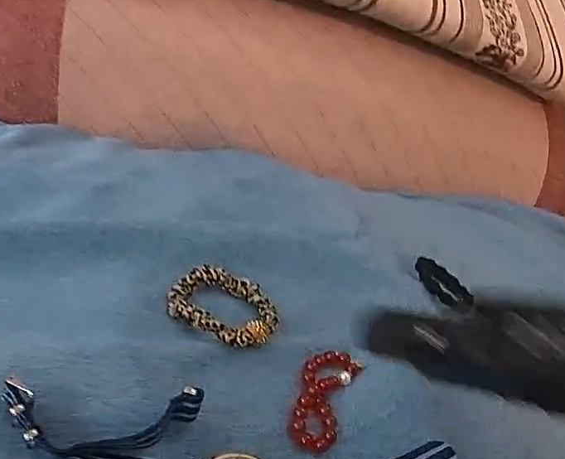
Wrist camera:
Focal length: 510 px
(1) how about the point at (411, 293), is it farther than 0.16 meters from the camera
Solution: yep
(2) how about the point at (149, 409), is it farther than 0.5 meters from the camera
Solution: nope
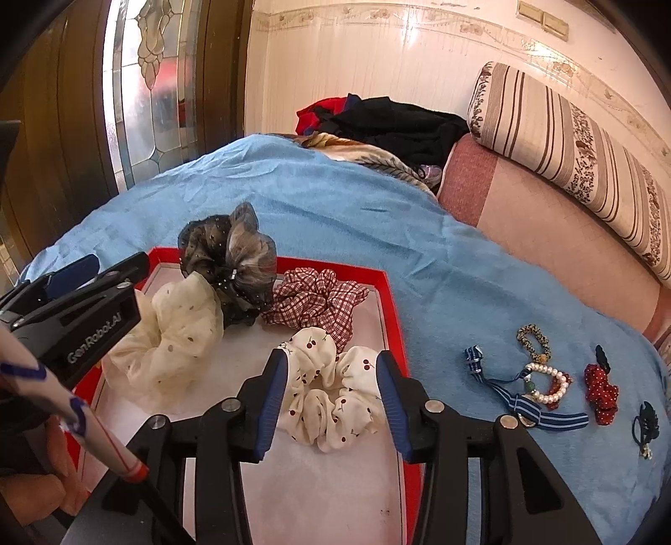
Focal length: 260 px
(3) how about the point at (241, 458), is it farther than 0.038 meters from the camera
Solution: yep
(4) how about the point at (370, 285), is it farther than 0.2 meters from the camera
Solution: yep
